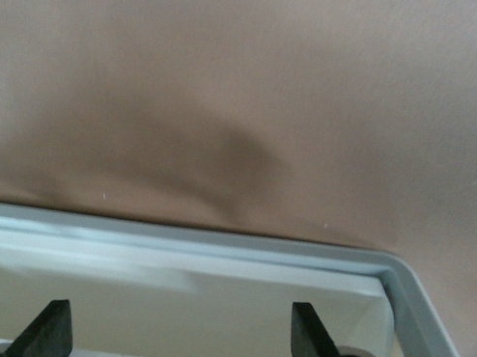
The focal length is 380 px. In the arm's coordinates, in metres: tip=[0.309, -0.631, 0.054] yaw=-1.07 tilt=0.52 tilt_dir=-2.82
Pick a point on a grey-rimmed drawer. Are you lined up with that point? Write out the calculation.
Grey-rimmed drawer: at (183, 236)
Going straight down, the gripper lands at: (194, 245)
Error right in the picture ≈ -0.006 m
Error up in the picture ≈ 0.001 m
Picture right, in the arm's axes = (cos(yaw), sin(yaw)) = (cos(-1.07), sin(-1.07)) = (0.480, -0.877)
Picture up, in the arm's axes = (-sin(yaw), cos(yaw)) = (0.877, 0.480)
Move = error right · picture right + error up · picture up = -0.006 · (0.480, -0.877) + 0.001 · (0.877, 0.480) = (-0.002, 0.006) m
Target = tip + move = (0.309, -0.631) + (-0.002, 0.006) = (0.307, -0.625) m
Length of the move = √((-0.002)² + 0.006²) = 0.006 m
Lined up (within 0.02 m)? 0.006 < 0.02, so yes
